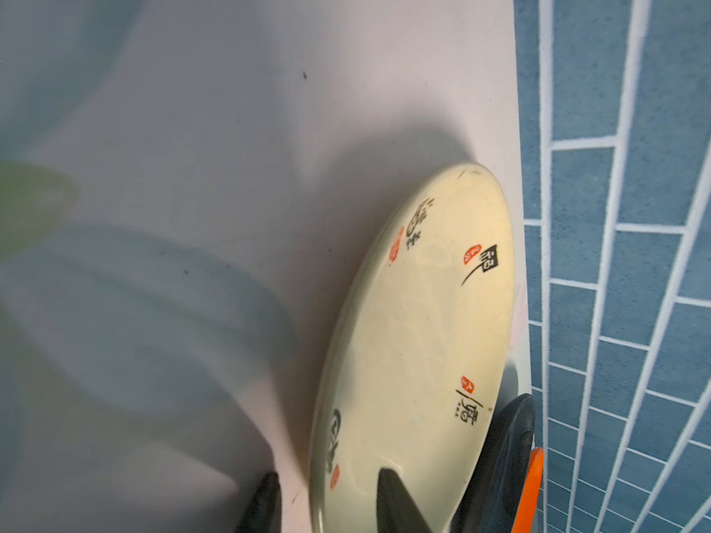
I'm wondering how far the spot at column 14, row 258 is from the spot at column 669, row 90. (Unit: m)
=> About 0.281m apart.
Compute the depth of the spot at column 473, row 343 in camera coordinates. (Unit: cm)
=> Somewhere near 19.2cm.
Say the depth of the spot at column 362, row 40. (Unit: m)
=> I'd say 0.101m.
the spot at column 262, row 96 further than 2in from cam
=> yes
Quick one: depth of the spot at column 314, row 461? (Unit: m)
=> I'd estimate 0.078m.
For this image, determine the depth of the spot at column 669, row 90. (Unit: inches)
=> The depth is 8.0in.
